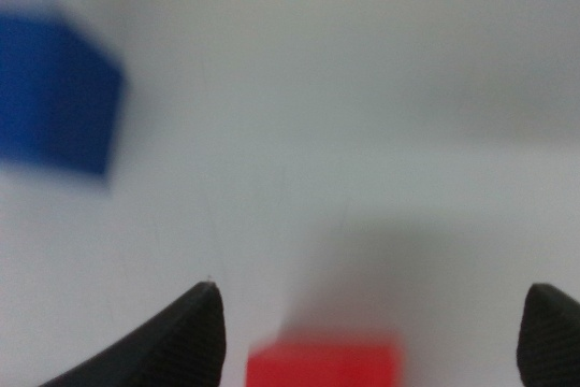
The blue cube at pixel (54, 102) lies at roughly 16.9 centimeters from the camera.
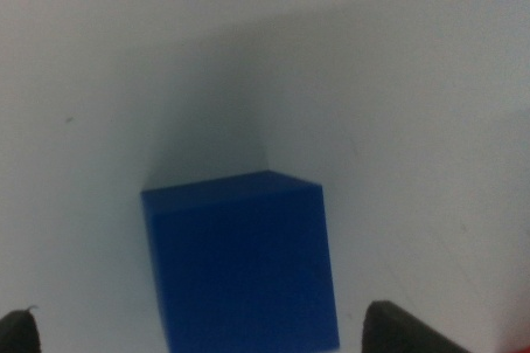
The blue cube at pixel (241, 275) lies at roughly 14.8 centimeters from the camera.
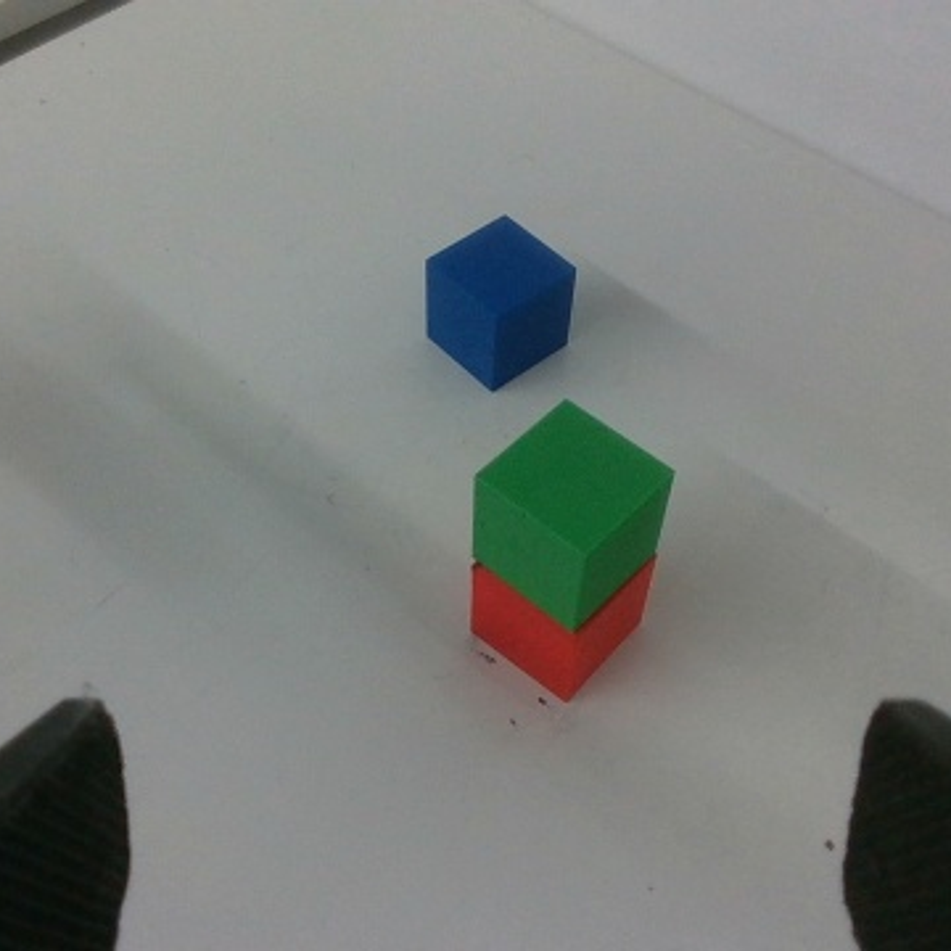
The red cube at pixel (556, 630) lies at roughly 44.0 centimeters from the camera.
